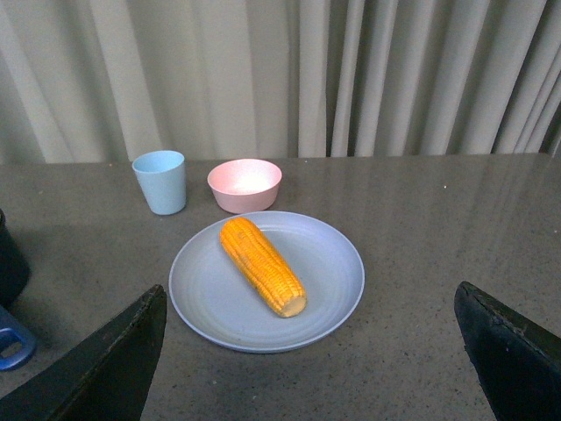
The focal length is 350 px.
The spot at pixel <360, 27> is 9.6 in above the table.
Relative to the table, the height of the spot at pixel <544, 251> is 0.0 in.
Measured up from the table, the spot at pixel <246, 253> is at 1.8 in.
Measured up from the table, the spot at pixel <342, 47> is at 8.3 in.
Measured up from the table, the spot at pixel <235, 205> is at 0.8 in.
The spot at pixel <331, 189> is 0.0 in above the table.
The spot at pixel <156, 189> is 2.0 in above the table.
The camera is 12.0 in above the table.
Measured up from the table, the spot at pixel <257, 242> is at 2.0 in.
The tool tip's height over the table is 9.1 in.
